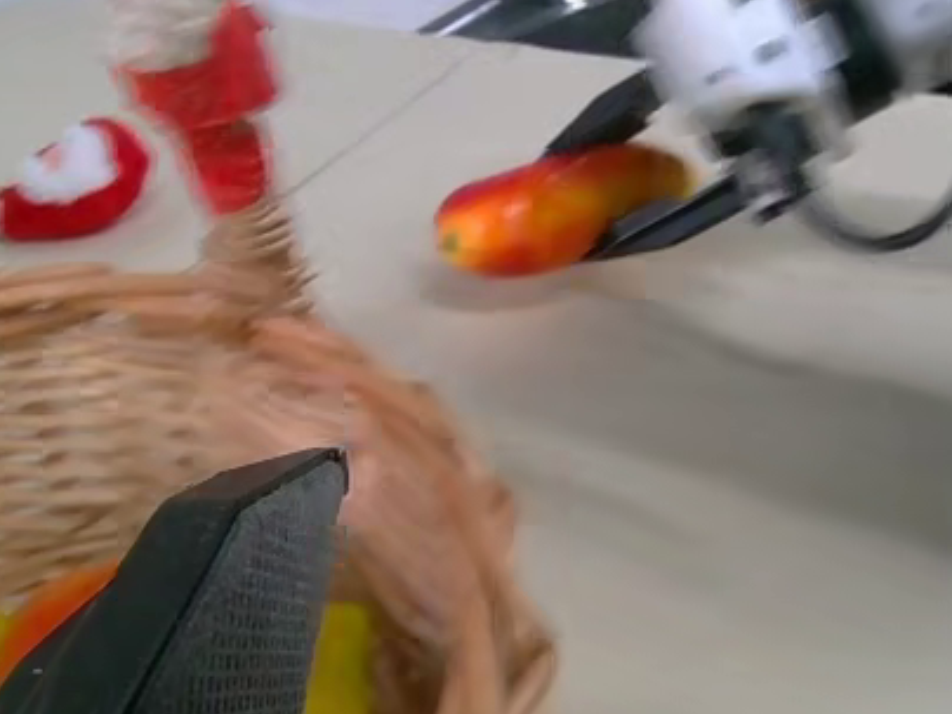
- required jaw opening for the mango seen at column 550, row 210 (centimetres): 4.3
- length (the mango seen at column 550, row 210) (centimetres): 10.8
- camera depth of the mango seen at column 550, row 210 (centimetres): 35.4
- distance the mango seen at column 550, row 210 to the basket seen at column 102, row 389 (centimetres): 18.8
